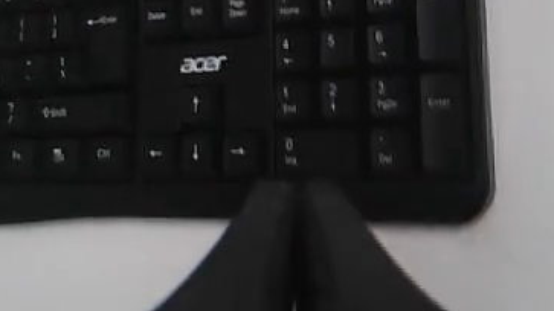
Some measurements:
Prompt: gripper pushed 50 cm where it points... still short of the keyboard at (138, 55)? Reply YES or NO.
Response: NO

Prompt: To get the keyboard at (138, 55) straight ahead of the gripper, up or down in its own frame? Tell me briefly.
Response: Shift down.

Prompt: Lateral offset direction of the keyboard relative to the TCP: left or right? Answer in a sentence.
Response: To line up with the keyboard, the gripper must shift left.

